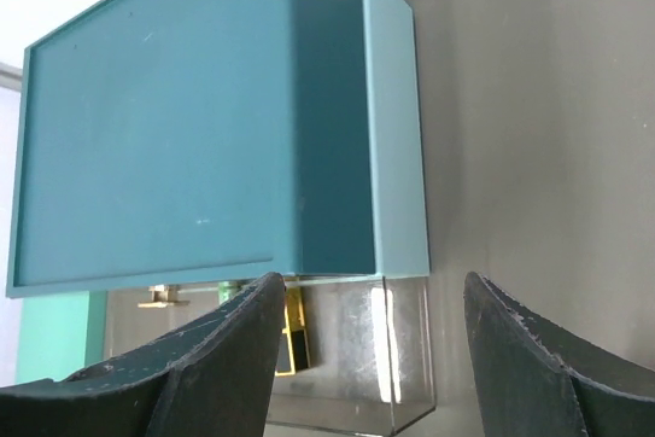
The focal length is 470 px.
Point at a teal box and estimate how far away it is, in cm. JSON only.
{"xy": [182, 118], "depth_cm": 30.6}
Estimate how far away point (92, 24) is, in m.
0.377
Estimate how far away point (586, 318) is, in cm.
31.6
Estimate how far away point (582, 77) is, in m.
0.336
